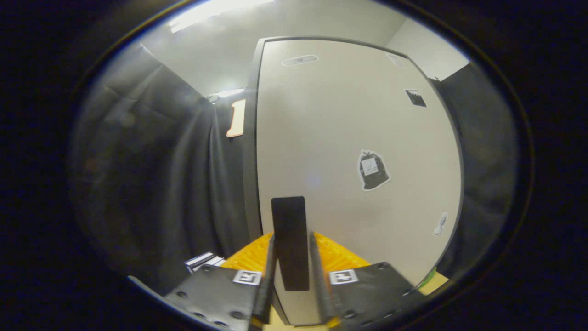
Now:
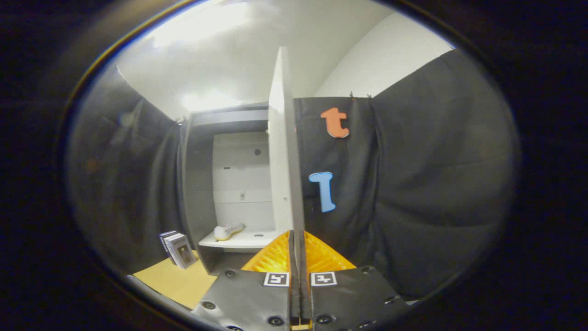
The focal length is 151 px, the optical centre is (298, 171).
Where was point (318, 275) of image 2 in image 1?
on the gripper
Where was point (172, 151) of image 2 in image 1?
[202, 137]
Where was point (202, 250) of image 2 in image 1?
hidden
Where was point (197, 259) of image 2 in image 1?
hidden
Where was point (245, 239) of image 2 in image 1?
hidden
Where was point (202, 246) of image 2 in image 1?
hidden
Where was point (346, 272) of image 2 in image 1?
on the gripper
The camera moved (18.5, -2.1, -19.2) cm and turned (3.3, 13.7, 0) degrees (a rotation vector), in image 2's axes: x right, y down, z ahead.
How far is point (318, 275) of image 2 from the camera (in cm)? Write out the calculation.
In image 1: it moves with the camera, so can't triangulate
Depth by eye ≈ 6.4 cm
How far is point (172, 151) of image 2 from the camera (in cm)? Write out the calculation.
In image 1: (202, 137)
Lens distortion: too large to triangulate
Depth by eye ≈ 77.2 cm
